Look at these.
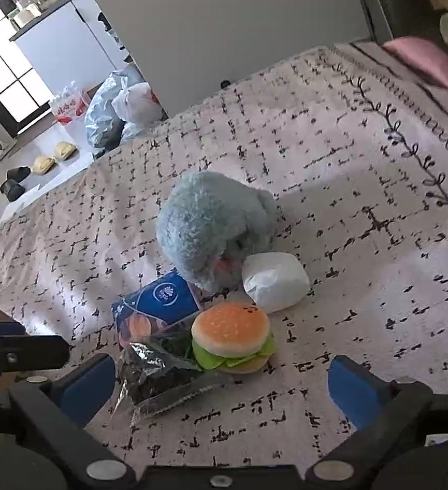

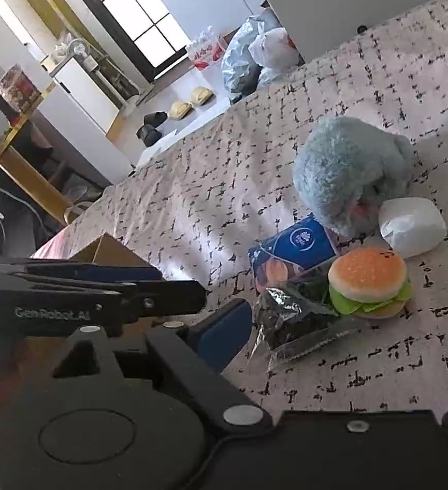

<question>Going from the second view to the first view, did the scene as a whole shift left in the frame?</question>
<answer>yes</answer>
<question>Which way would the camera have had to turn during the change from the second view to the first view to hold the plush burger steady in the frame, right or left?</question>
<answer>left</answer>
